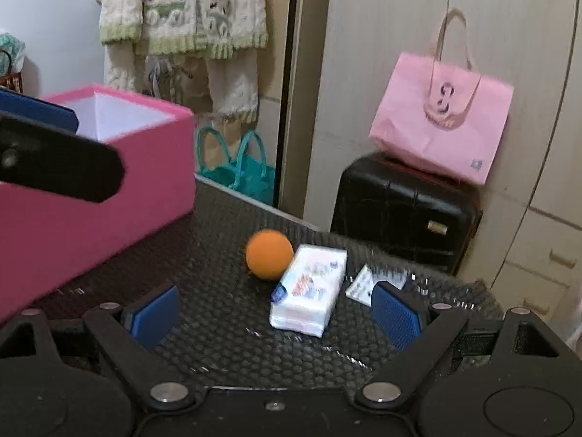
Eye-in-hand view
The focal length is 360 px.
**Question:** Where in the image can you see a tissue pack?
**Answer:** column 311, row 289

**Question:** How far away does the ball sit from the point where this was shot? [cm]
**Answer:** 29.1

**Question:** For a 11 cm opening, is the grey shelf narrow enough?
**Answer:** no grey shelf in this image

